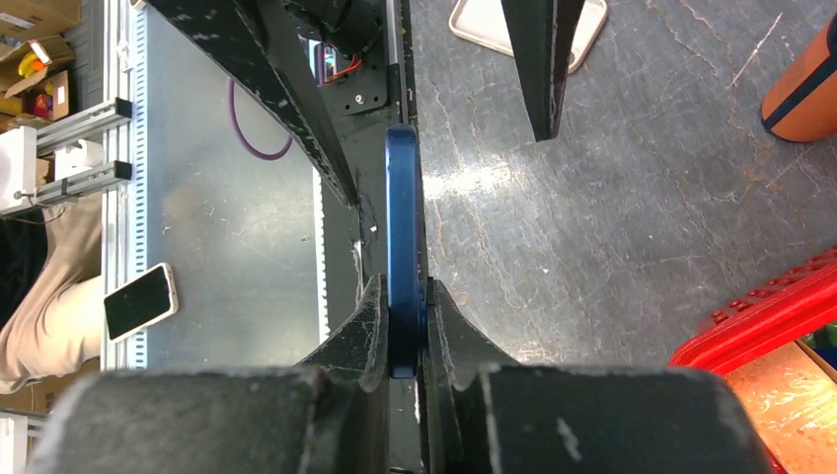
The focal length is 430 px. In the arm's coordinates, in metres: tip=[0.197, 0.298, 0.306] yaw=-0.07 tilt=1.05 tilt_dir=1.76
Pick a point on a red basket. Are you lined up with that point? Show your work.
Red basket: at (789, 308)
Where the gripper would land if lowered straight down: (537, 284)
Offset right in the picture: about 0.120 m
Offset up in the picture: about -0.009 m
Picture right, in the arm's axes = (cos(yaw), sin(yaw)) = (cos(-0.07), sin(-0.07)) = (0.998, -0.070)
Picture up, in the arm's axes = (-sin(yaw), cos(yaw)) = (0.070, 0.998)
Move = offset right * picture right + offset up * picture up = 0.120 * (0.998, -0.070) + (-0.009) * (0.070, 0.998) = (0.119, -0.017) m
New position = tip + move = (0.197, 0.298) + (0.119, -0.017) = (0.316, 0.281) m
Length of the move = sqrt(0.119^2 + (-0.017)^2) = 0.120 m
Lined up (within 0.02 m)? 0.120 >= 0.02, so no
